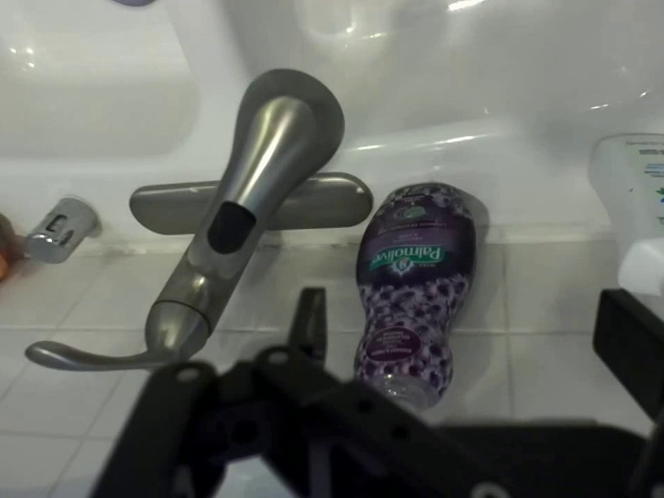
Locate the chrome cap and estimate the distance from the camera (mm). 61,230, 543 millimeters
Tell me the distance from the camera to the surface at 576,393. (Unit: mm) 358
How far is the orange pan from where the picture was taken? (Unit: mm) orange pan not found
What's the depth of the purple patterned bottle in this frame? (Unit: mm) 389
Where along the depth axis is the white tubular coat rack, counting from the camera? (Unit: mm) not visible
